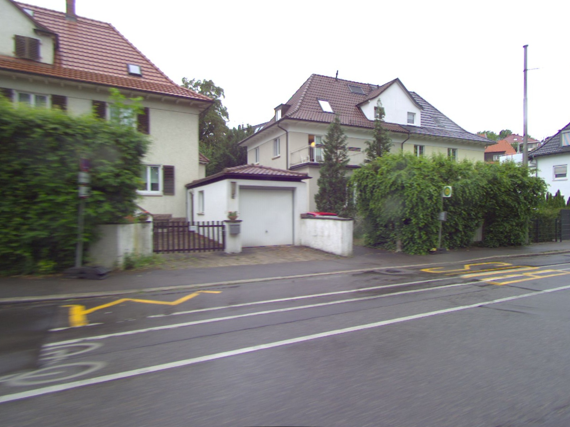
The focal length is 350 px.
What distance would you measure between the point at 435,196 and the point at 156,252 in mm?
10443

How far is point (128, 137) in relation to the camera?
8.26 m

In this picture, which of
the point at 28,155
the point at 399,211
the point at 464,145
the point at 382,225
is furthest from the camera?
the point at 464,145

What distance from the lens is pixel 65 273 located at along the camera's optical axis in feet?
24.6

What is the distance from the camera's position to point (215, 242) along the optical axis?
14.2 meters

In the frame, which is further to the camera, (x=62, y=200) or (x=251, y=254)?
(x=251, y=254)

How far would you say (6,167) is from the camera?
714 cm

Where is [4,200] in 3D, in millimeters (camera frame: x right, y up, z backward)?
(-5723, 246, -7147)

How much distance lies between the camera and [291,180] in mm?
14634

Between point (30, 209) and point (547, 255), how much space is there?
1696 cm

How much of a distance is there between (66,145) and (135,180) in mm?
1617

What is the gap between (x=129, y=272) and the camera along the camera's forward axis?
27.7ft

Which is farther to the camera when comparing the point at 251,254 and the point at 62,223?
the point at 251,254

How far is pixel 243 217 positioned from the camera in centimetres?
1391

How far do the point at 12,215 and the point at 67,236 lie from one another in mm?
1084

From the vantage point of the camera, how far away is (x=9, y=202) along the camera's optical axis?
728 centimetres

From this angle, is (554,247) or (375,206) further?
(554,247)

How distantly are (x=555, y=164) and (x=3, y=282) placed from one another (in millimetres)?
42795

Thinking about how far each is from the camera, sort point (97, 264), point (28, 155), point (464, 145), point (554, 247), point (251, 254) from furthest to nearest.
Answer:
point (464, 145) > point (554, 247) > point (251, 254) > point (97, 264) > point (28, 155)

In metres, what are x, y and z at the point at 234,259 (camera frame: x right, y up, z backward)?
(-1.49, -1.33, -10.43)

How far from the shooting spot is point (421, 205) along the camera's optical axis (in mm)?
13200

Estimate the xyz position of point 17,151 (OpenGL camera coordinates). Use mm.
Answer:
(-5504, 1222, -7198)

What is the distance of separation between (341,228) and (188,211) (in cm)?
990
